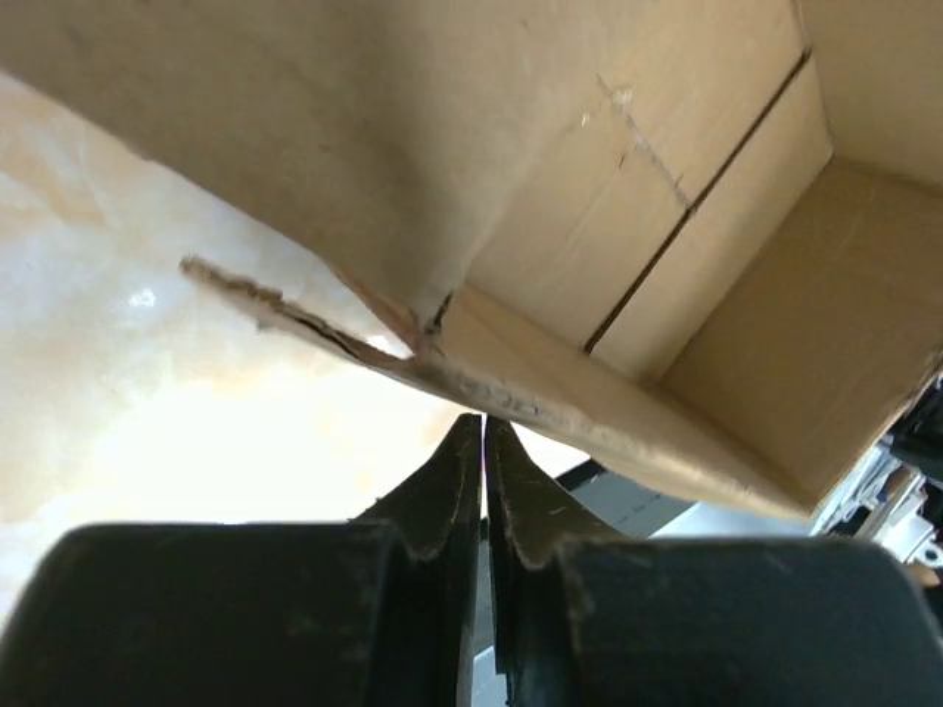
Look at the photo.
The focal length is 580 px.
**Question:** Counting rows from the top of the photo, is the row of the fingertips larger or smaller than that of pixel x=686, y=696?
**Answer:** Smaller.

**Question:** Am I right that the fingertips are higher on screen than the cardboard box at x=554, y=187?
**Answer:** No.

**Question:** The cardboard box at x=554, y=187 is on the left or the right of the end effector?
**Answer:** Right.

